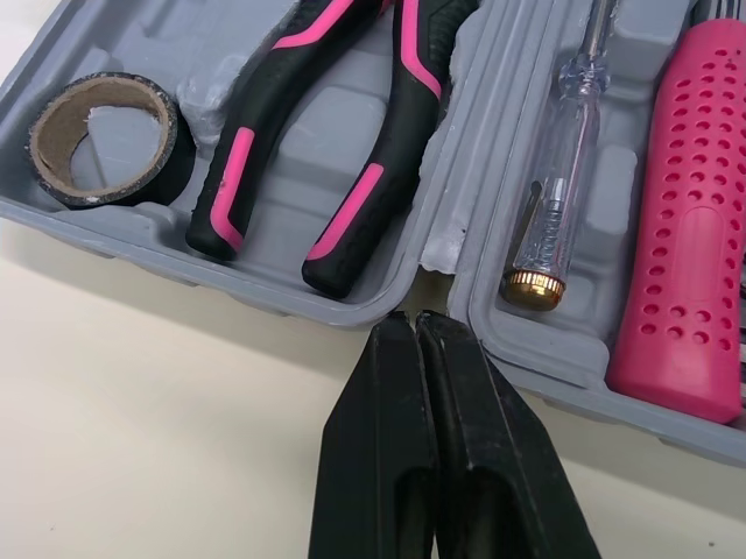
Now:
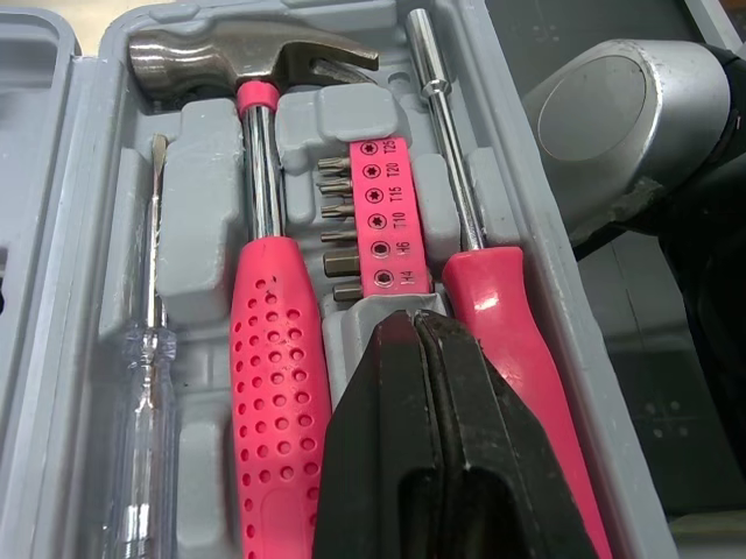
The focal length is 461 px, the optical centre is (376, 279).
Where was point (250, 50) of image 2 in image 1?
out of view
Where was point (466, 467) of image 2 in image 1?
on the gripper
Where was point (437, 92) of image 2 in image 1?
out of view
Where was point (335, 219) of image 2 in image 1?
out of view
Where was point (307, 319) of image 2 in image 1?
out of view
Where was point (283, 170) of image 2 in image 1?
out of view
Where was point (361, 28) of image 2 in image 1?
out of view
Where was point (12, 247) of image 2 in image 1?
out of view
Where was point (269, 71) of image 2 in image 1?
out of view
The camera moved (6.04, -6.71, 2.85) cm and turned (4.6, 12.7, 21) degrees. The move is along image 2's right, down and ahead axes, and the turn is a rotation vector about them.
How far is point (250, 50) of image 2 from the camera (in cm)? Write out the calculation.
Match in image 1: out of view, so can't triangulate
Estimated depth ≈ 13.6 cm
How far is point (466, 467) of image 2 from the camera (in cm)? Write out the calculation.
Match in image 1: it moves with the camera, so can't triangulate
Estimated depth ≈ 5.6 cm
